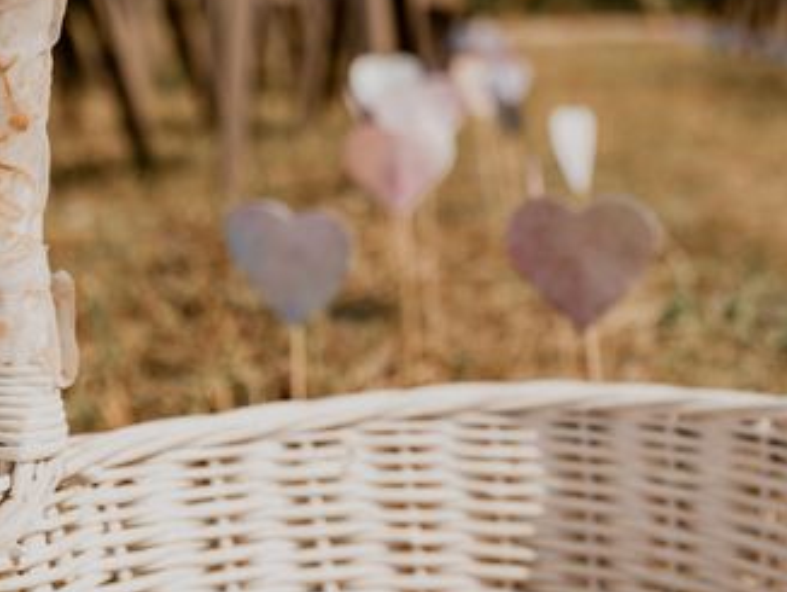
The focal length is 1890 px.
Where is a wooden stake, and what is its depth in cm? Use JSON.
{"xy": [406, 293], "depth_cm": 166.4}
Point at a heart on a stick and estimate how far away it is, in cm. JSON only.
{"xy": [583, 252], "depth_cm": 132.4}
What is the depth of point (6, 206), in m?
1.011
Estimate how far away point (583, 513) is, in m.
1.309
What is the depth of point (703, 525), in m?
1.293
